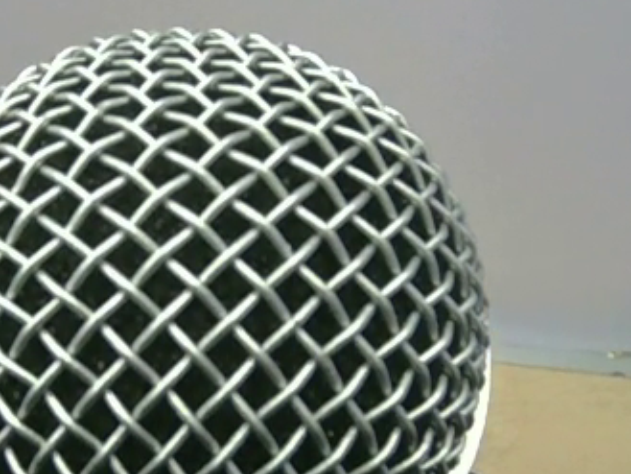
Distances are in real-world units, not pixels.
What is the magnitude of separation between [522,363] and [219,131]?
0.761 metres

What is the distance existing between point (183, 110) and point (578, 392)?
29.89 inches

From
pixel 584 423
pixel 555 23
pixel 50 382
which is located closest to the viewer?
pixel 50 382

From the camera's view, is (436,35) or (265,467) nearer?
(265,467)

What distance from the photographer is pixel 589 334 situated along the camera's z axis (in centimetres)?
82.2

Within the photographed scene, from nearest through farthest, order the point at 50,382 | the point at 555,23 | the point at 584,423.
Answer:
the point at 50,382
the point at 555,23
the point at 584,423

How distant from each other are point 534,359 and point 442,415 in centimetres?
75.5

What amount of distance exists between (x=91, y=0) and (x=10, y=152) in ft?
1.956

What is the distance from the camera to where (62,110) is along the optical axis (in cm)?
7.3

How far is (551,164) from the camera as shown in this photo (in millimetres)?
692

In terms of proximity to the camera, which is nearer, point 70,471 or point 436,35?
point 70,471

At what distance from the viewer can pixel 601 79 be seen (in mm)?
637

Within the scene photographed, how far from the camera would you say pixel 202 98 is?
0.074 m

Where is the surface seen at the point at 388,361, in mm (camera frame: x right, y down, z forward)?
(6, 11, 72)

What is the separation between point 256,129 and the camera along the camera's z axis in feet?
0.238

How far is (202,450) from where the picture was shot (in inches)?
2.55

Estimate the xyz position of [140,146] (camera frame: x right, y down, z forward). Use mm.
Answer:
(-15, -8, 70)

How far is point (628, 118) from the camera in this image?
25.87 inches

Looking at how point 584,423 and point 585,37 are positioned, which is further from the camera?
point 584,423

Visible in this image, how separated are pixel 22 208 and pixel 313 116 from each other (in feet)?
0.088

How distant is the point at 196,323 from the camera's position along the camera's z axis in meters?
0.065

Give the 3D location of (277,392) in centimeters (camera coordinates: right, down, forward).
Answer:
(-0.3, 1.2, 6.6)

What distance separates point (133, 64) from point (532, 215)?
0.681 metres
